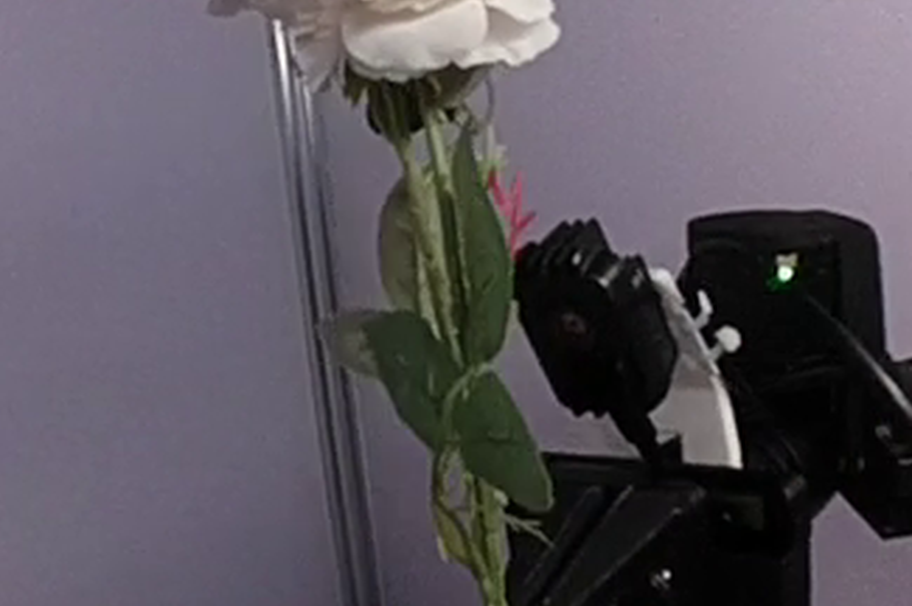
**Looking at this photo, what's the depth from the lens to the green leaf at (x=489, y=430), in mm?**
225 millimetres.

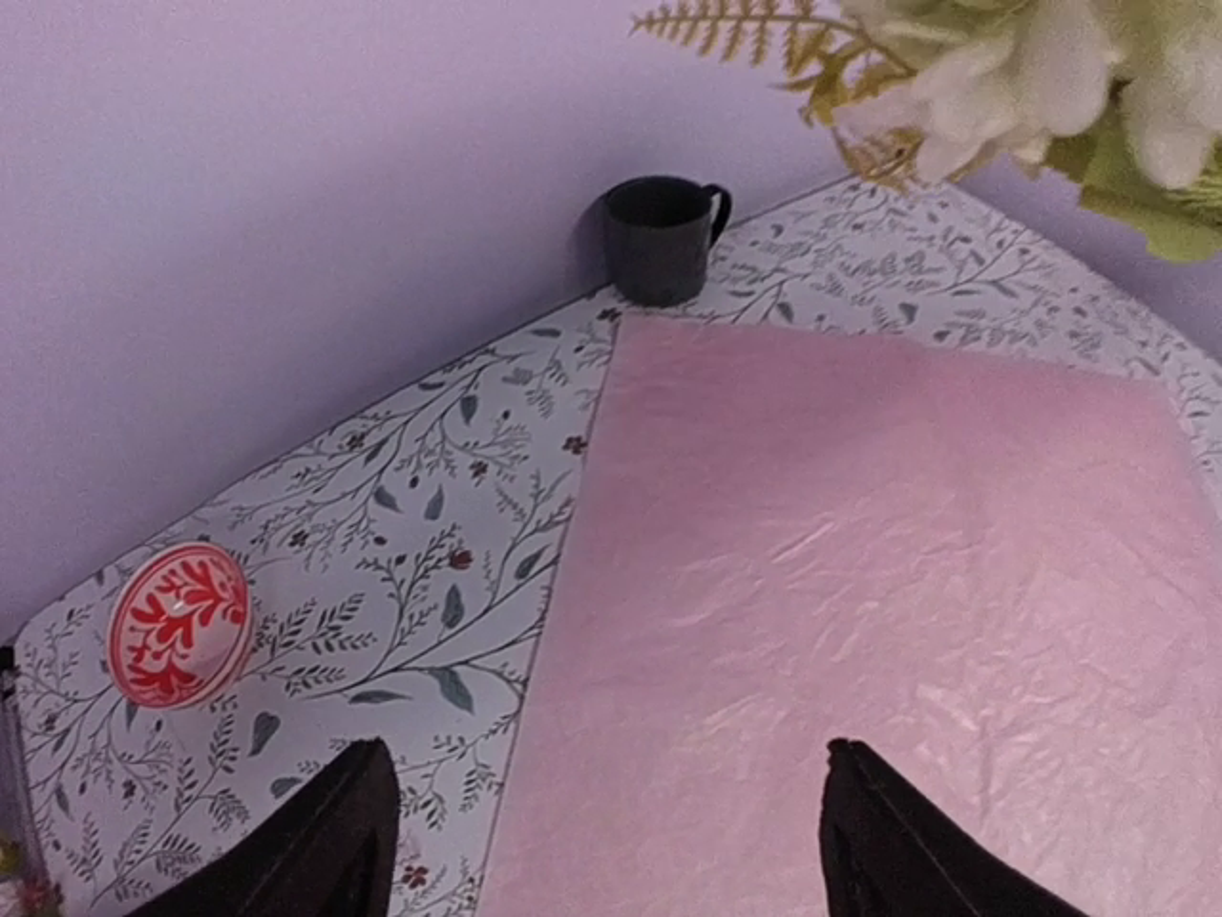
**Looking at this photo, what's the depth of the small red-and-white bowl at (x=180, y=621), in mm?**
368 millimetres.

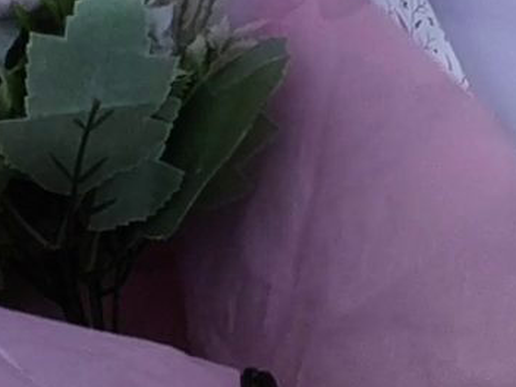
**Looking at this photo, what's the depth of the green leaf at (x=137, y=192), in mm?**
136 millimetres.

